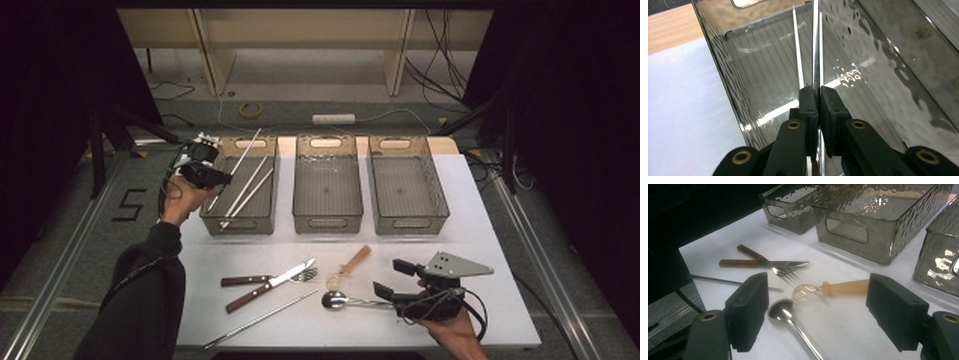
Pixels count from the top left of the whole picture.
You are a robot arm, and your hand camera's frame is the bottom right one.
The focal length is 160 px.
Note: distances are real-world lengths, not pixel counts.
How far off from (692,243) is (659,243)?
3.052 ft

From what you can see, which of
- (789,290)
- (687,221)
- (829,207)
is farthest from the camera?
(687,221)

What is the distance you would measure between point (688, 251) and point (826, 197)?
15.30 inches

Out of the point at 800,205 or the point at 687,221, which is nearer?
the point at 800,205

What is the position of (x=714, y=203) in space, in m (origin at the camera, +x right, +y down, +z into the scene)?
(-0.635, -0.491, 1.131)

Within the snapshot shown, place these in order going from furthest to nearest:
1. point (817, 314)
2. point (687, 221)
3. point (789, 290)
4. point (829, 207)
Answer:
point (687, 221) → point (829, 207) → point (789, 290) → point (817, 314)

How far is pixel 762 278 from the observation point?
88mm

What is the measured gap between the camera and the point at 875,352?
166mm

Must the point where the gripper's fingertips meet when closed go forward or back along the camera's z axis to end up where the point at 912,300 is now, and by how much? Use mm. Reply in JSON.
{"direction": "back", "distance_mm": 45}

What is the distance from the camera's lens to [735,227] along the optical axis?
19.33 inches

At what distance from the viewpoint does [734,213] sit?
123.5 cm

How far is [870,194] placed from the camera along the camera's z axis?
1.330ft

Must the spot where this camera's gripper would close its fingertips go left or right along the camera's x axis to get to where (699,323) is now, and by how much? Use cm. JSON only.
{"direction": "left", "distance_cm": 4.9}

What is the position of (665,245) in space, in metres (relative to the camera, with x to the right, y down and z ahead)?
(-0.979, -0.191, 1.123)

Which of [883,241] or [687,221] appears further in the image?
[687,221]

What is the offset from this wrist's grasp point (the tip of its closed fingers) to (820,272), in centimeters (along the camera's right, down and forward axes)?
(2.1, -0.6, 15.7)

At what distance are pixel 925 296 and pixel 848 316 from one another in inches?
3.92

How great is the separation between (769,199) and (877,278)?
0.359m

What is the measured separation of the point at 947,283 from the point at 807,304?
6.75 inches

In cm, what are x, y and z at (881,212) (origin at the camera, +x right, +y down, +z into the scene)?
(18.0, -13.9, 36.8)

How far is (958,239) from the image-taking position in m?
0.153

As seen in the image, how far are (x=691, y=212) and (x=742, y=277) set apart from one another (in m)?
1.109

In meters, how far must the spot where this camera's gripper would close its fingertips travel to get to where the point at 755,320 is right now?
0.050

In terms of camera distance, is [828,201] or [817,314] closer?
[817,314]

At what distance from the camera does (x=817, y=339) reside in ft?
0.617

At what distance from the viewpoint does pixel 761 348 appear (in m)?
0.195

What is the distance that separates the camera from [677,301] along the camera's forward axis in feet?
4.288
